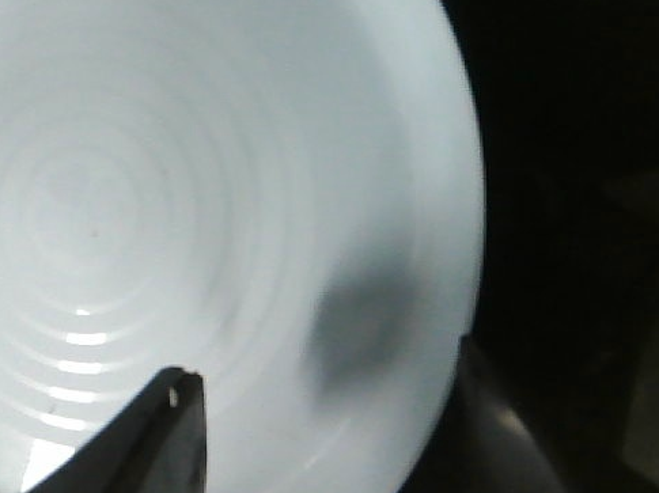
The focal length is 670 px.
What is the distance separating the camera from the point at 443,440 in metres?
0.148

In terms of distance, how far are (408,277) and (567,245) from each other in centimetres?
3.4

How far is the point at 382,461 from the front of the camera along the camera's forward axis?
0.135m

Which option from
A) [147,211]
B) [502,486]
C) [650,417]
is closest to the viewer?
[502,486]

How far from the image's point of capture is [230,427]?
0.149 meters

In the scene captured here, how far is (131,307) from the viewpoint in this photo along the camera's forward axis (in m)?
0.155

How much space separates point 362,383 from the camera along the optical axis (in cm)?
14.0

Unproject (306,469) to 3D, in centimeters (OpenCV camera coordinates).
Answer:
(-0.5, 4.7, 14.3)

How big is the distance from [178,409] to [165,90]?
0.079 meters

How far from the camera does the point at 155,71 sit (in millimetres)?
149

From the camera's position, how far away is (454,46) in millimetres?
127

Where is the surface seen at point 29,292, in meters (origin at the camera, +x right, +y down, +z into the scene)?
(-0.072, 0.011, 0.160)

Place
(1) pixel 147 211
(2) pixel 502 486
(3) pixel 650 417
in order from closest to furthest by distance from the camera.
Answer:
(2) pixel 502 486 < (3) pixel 650 417 < (1) pixel 147 211

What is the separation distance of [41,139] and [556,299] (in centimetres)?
12.1

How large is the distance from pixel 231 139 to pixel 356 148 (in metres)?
0.029

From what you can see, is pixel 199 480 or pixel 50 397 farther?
pixel 50 397

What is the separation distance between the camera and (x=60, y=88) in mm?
154

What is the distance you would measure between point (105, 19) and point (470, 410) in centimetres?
11.4

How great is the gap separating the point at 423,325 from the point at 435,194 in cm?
2.6

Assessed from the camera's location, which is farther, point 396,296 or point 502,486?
point 396,296

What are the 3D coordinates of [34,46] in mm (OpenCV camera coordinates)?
(-68, -46, 154)

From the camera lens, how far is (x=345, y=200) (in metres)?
0.140

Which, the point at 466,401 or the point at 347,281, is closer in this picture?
the point at 466,401
